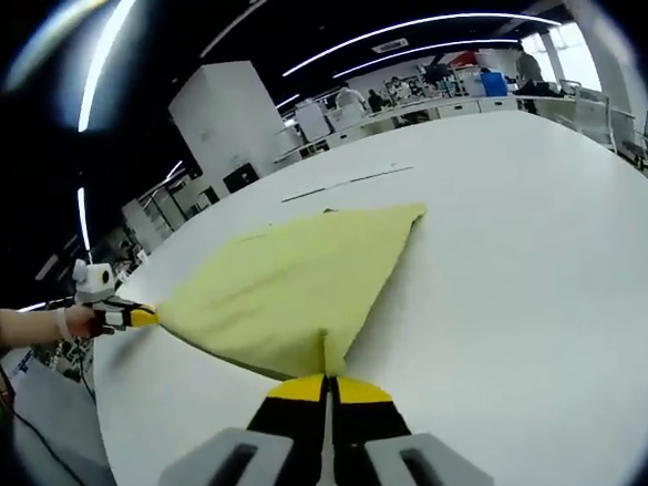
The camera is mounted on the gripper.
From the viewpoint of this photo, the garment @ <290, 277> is 20.5 centimeters away.
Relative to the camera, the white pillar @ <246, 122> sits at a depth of 259.4 centimeters.
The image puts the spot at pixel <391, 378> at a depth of 10.2 centimeters.
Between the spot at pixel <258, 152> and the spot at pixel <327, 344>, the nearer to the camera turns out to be the spot at pixel <327, 344>.
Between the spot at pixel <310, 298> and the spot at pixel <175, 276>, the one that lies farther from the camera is the spot at pixel <175, 276>.
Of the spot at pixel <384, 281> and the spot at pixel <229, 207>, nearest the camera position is the spot at pixel <384, 281>.
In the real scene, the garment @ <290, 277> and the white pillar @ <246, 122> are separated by 302.9 centimeters, point to point.
